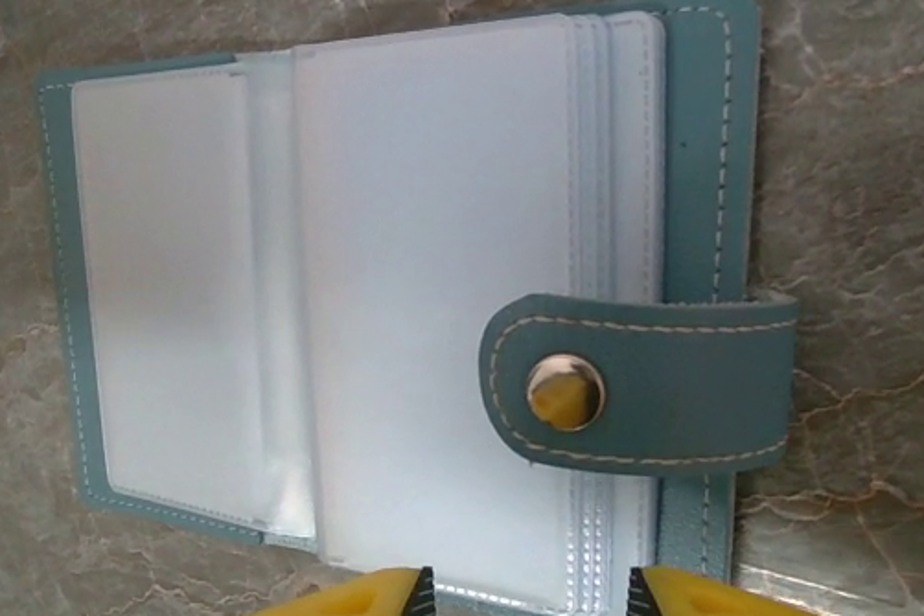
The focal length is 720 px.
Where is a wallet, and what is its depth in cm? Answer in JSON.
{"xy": [334, 250], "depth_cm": 12.8}
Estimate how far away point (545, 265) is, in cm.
11.2
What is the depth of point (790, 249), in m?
0.104
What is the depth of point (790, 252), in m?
0.104
